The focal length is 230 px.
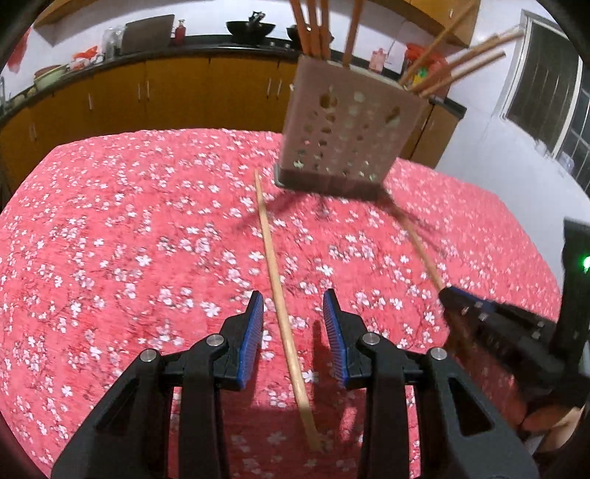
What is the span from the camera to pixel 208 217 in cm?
19.3

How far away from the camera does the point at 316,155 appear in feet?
0.73

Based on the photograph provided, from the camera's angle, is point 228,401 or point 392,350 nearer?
point 392,350

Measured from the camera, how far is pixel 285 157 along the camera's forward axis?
22.2 centimetres

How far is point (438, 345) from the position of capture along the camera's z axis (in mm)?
150

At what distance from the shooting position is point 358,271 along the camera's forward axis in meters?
0.19

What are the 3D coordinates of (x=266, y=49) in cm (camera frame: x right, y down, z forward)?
(-14.8, -102.1, 90.0)

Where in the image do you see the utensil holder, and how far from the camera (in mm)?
(343,136), 206 mm

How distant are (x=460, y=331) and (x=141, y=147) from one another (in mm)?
433

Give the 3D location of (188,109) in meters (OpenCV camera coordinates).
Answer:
(-0.597, -0.738, 1.036)

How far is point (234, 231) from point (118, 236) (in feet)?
0.35

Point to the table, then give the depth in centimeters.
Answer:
(111, 240), 15.1 centimeters

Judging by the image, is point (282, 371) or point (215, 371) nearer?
point (215, 371)

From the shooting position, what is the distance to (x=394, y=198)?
0.949ft

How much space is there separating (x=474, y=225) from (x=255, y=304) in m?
0.41

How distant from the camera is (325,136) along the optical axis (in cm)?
20.3

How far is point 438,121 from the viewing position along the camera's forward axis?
4.452 ft

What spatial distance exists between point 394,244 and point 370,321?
0.323ft

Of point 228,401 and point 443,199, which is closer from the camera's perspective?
point 228,401
